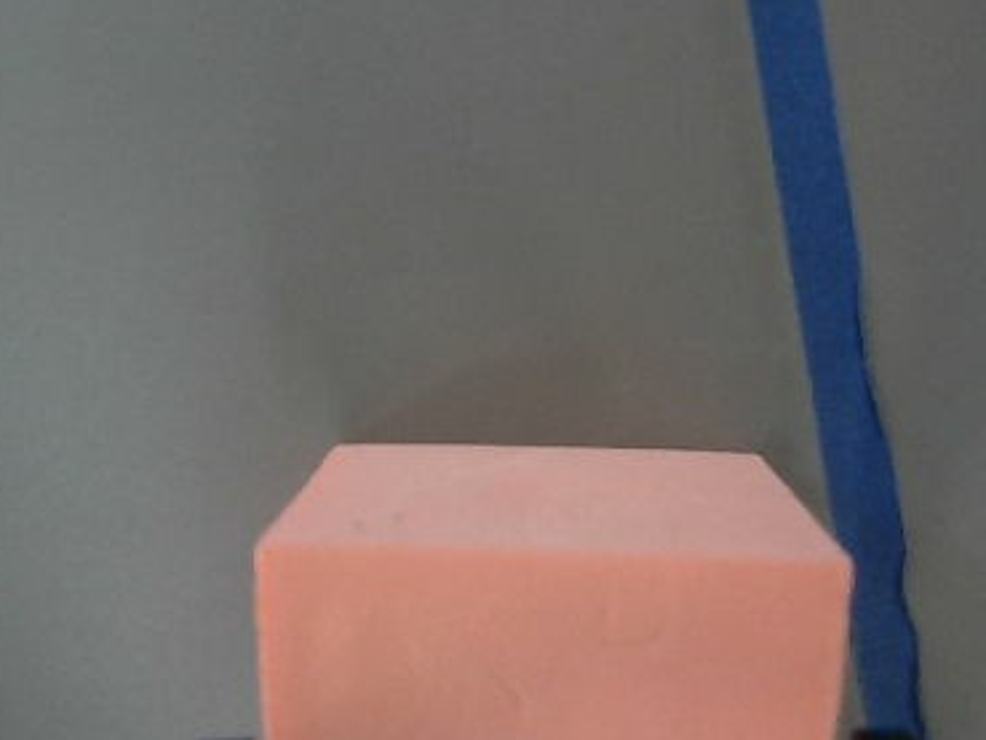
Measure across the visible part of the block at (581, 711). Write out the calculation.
True size ≈ 5.8 cm
Opposite edges: (263, 711), (837, 711)
Size in the image = 837 − 263 = 574 px
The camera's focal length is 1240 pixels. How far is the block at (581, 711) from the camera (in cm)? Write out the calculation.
Distance from the camera = focal length × true size / size in the image = 1240 × 5.8 / 574 = 12.5 cm
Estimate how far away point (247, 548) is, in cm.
18.9
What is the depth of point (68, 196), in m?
0.185
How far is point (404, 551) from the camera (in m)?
0.126
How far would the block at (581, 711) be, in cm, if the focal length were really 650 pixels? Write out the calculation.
Distance from the camera = focal length × true size / size in the image = 650 × 5.8 / 574 = 6.6 cm
